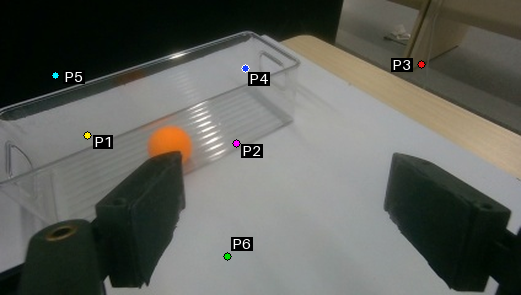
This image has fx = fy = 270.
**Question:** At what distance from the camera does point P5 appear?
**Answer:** 96.2 centimetres

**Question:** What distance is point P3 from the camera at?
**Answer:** 161.8 centimetres

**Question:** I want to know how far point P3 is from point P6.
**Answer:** 183.6 centimetres

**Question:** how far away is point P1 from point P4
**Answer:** 19.6 centimetres

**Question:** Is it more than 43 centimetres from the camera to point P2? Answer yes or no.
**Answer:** no

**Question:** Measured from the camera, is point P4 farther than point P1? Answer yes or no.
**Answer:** yes

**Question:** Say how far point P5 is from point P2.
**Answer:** 101.9 centimetres

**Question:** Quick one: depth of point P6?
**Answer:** 20.6 centimetres

